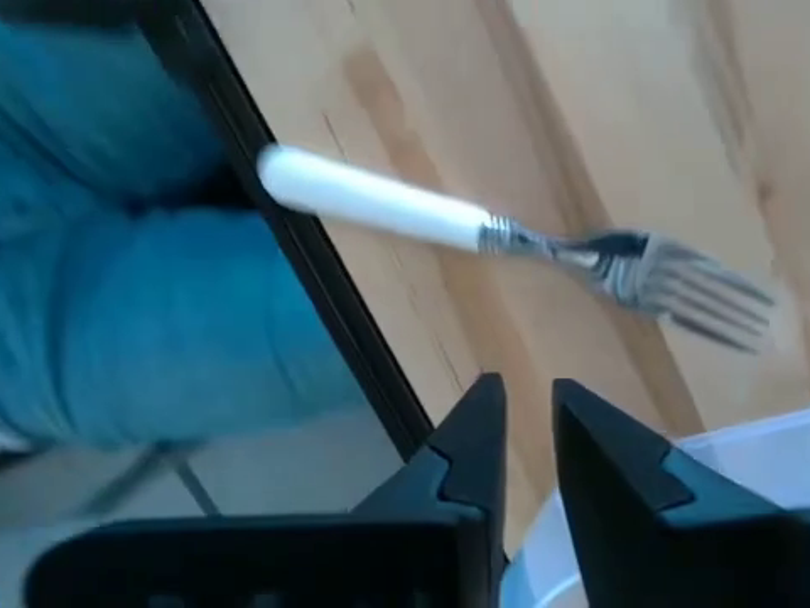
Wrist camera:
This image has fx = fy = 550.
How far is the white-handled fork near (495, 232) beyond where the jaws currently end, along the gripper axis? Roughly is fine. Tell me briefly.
Roughly 76 mm.
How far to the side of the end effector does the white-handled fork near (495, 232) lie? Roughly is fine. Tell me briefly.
Should be 8 mm to the left.
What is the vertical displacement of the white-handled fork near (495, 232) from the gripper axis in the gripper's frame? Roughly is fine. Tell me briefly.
That's 16 mm up, gripper frame.
